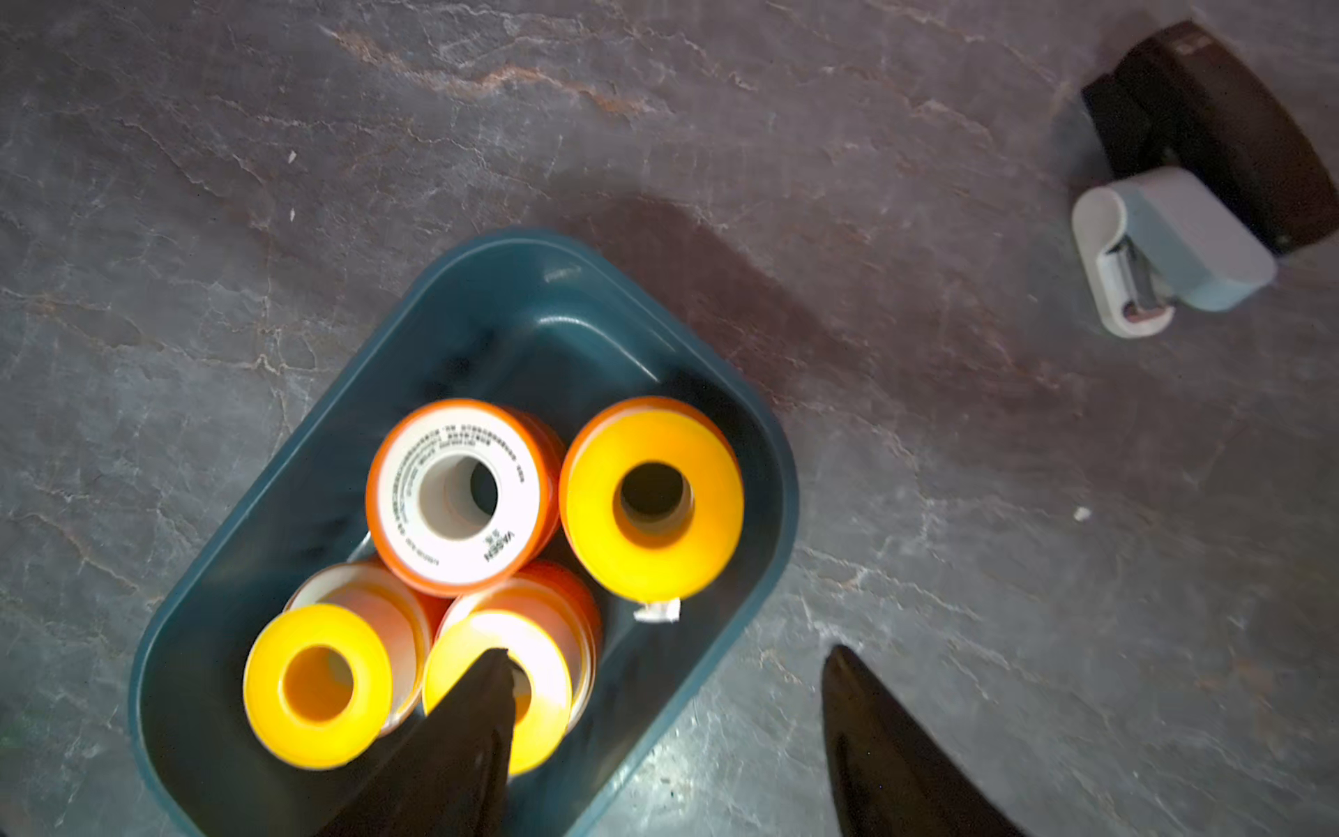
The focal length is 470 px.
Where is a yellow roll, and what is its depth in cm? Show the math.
Location: (657, 559)
Opposite edges: (560, 511), (742, 488)
Span in pixels = √((742 − 560)² + (511 − 488)²) = 183 px
Physical span ≈ 6.0 cm
Depth = focal length × physical span ÷ span in pixels = 470 × 6.0 ÷ 183 = 15.4 cm
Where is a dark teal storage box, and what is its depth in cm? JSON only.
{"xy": [523, 326], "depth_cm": 23.0}
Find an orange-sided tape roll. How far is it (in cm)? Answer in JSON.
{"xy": [453, 547], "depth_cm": 18.0}
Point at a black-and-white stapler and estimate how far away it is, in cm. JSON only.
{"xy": [1164, 263], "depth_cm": 19.1}
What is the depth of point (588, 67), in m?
0.242
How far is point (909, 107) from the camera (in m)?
0.233
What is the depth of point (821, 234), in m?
0.232
